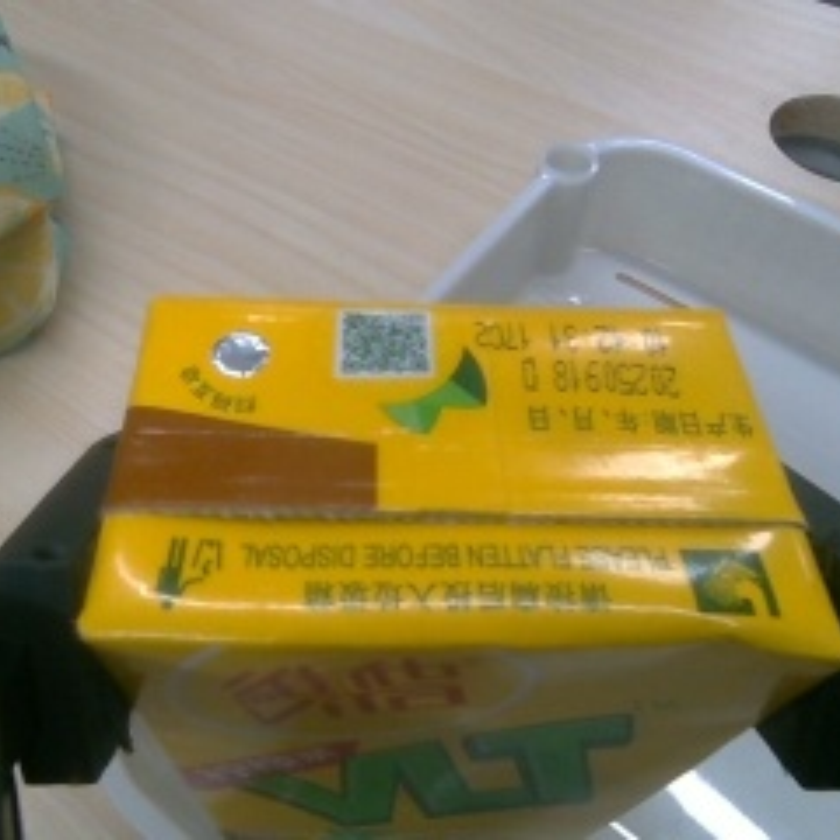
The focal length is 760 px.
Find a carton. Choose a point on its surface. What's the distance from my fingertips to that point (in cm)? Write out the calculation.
Where the fingertips would meet: pixel (405, 463), depth ≈ 11.2 cm
Carton: pixel (456, 603), depth ≈ 6.3 cm
Ahead = object depth - fingertip depth = 6.3 - 11.2 = -4.9 cm
Right of the fingertips ≈ 0.0 cm
Down from the fingertips ≈ 0.9 cm
Straight-line distance = sqrt(ahead^2 + right^2 + down^2) = sqrt((-4.9)^2 + 0.0^2 + 0.9^2) = 5.0 cm
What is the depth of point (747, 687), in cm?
6.9
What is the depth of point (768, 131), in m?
0.272
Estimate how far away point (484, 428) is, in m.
0.073
